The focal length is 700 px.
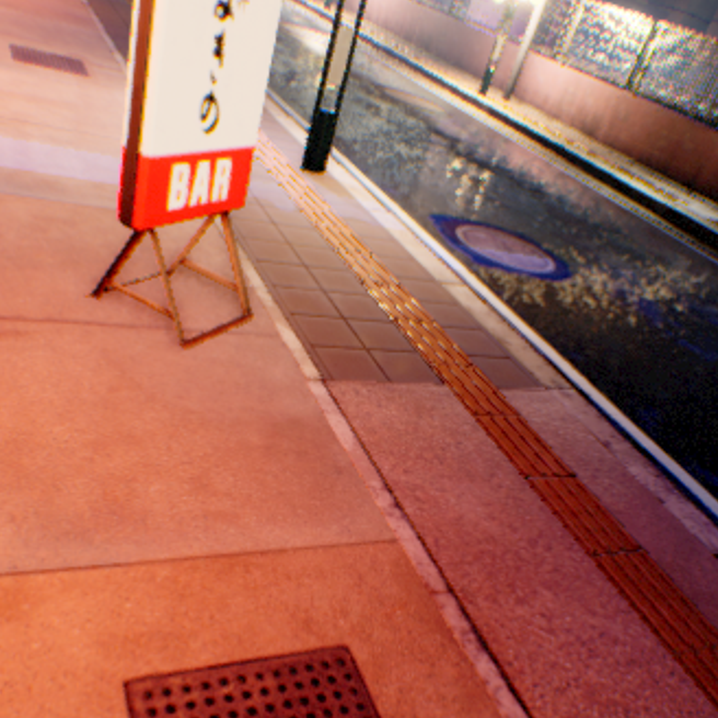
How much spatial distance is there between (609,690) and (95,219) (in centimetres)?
376

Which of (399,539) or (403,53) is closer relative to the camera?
(399,539)

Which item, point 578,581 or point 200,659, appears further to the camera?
point 578,581

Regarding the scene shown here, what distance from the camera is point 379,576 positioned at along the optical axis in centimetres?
236

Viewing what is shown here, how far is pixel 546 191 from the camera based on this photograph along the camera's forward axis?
10549 millimetres

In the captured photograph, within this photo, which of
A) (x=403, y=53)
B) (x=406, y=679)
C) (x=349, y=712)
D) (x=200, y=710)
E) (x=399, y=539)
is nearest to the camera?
(x=200, y=710)

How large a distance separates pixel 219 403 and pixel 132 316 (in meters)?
0.78

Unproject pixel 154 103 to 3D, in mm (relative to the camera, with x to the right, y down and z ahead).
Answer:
(-785, -952, 2889)

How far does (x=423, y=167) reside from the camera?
31.1 feet

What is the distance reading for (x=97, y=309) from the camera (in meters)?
3.44

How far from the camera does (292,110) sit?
10085 mm

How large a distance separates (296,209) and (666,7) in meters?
75.2

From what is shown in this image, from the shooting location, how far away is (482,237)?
7407mm

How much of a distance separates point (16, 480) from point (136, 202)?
1.30 meters

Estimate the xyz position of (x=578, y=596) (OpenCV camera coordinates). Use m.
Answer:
(0.84, 0.91, 2.55)

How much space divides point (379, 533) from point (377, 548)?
0.29 feet

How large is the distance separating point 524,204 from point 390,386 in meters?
6.42

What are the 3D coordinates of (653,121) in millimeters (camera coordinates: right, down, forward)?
(5615, -4392, 14131)

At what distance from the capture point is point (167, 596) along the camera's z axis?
2033 mm

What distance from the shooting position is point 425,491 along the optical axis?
2.88 meters

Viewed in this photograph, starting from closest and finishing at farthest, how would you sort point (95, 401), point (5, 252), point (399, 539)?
point (399, 539)
point (95, 401)
point (5, 252)

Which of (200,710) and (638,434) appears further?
(638,434)

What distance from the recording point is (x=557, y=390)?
4.14 metres
